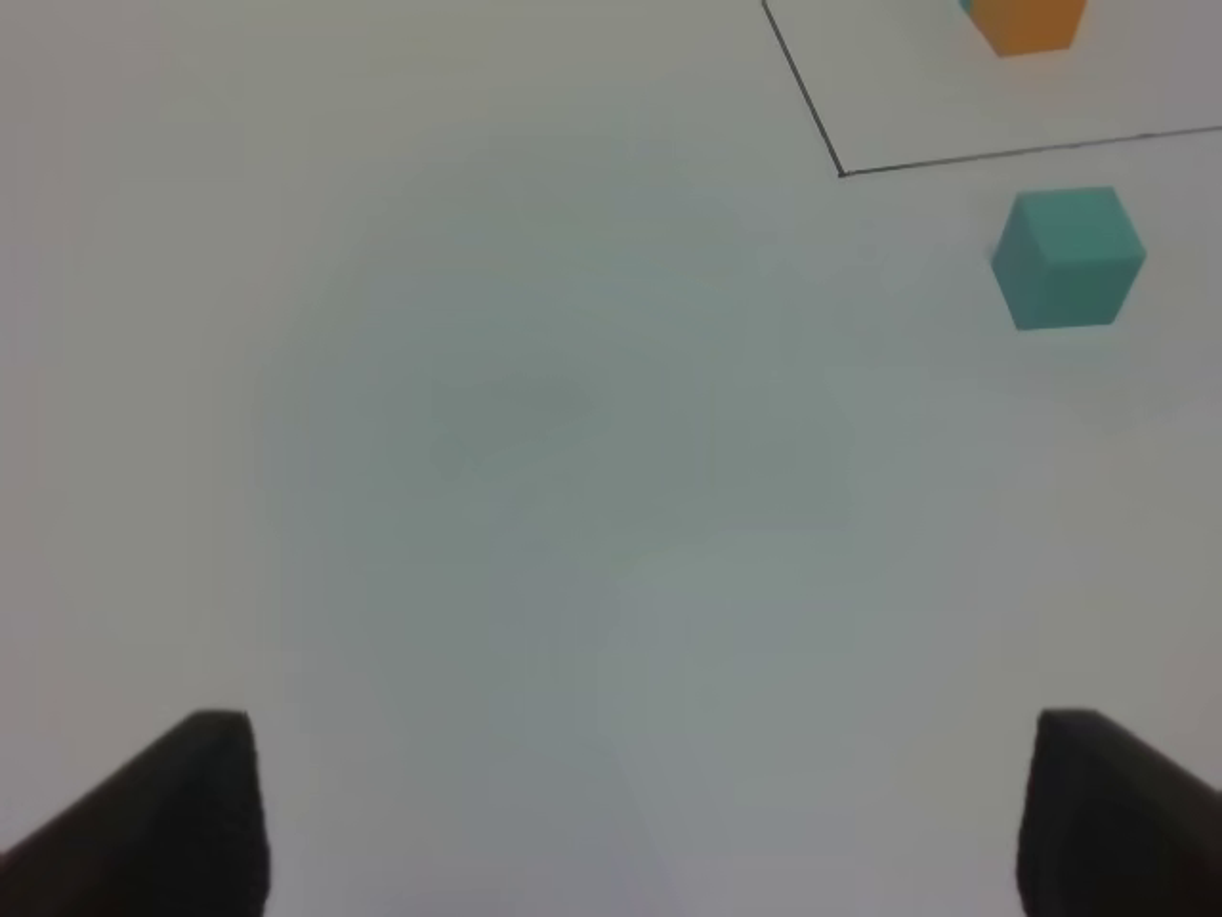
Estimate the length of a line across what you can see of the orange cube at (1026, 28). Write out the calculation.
Real span ≈ 4.8 cm
Edge pixels: (978, 28), (1075, 28)
Span in the image = 1075 - 978 = 97 px
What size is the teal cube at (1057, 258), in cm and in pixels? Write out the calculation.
Real span ≈ 6.2 cm
Edge pixels: (993, 263), (1143, 253)
Span in the image = √((1143 - 993)² + (263 - 253)²) = 150 px
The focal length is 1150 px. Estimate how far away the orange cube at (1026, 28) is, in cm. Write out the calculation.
Depth = focal length × real span / span in the image = 1150 × 4.8 / 97 = 56.9 cm
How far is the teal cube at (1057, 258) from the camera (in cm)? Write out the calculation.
Depth = focal length × real span / span in the image = 1150 × 6.2 / 150 = 47.5 cm
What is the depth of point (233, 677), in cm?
37.6
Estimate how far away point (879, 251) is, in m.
0.509
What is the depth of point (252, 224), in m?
0.511
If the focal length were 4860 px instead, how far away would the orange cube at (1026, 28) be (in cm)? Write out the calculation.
Depth = focal length × real span / span in the image = 4860 × 4.8 / 97 = 240.5 cm
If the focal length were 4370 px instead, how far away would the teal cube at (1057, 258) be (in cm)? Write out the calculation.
Depth = focal length × real span / span in the image = 4370 × 6.2 / 150 = 180.6 cm
